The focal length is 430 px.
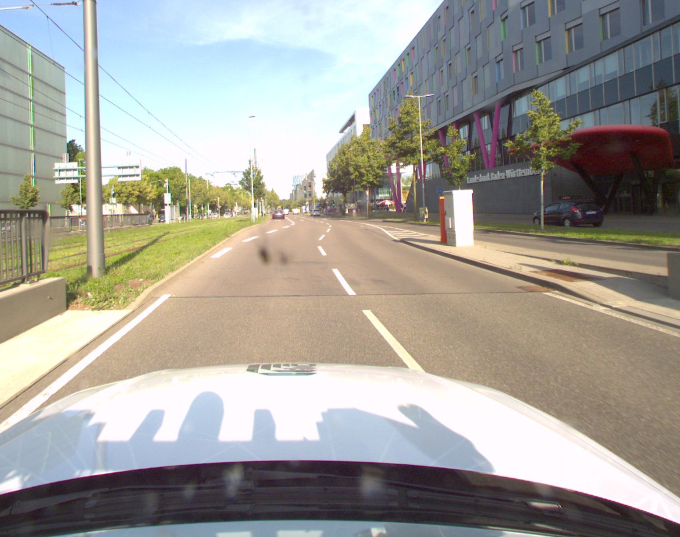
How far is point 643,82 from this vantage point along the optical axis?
29.7 meters

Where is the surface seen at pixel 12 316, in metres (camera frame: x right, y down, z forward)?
(-3.85, 0.59, 4.62)

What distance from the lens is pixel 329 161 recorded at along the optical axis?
7725cm

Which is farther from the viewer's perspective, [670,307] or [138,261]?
[138,261]

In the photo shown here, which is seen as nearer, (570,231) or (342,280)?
(342,280)

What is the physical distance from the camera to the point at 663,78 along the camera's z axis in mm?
28017

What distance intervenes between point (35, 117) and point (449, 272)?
66.6 m

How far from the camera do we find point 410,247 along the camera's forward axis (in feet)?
51.1

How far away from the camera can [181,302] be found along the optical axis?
6.70m

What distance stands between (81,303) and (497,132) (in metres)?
47.4

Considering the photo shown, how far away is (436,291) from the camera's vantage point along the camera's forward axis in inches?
312

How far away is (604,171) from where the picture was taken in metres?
33.5

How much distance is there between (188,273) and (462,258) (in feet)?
23.2

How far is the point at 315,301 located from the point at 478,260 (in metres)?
5.68

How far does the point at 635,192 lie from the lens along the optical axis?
110 feet

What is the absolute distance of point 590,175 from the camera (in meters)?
38.4

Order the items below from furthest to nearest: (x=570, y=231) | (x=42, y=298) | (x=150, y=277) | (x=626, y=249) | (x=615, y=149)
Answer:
(x=615, y=149)
(x=570, y=231)
(x=626, y=249)
(x=150, y=277)
(x=42, y=298)

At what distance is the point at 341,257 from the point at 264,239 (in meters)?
7.87

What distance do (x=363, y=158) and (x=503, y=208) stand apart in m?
18.0

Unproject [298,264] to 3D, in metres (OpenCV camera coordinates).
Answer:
(-1.13, -0.10, 11.16)

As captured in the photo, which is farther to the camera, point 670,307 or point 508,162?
point 508,162

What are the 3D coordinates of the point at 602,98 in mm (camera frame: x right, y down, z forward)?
(19011, -12478, 32965)

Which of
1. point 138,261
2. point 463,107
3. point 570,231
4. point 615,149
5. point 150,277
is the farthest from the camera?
point 463,107
